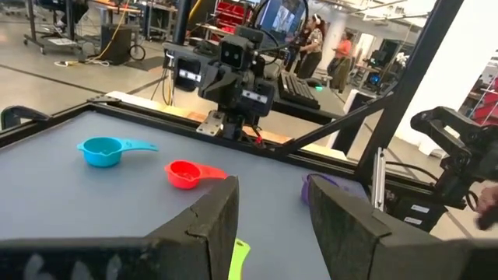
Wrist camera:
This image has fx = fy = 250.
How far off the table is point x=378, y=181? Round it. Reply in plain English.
Its height is 4 centimetres.
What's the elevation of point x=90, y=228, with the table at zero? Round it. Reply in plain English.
It's 0 centimetres up.
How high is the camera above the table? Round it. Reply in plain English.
It's 30 centimetres up.
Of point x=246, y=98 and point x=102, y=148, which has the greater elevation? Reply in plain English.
It's point x=246, y=98.
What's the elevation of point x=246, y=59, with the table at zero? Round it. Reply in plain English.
It's 23 centimetres up.
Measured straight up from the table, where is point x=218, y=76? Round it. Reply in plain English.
Its height is 19 centimetres.
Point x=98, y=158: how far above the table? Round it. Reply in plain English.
Its height is 2 centimetres.
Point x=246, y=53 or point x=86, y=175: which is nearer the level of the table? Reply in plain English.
Point x=86, y=175 is lower.
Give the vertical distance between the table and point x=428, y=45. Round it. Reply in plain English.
It's 34 centimetres up.
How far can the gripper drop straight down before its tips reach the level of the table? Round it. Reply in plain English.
The tips are 24 centimetres up.
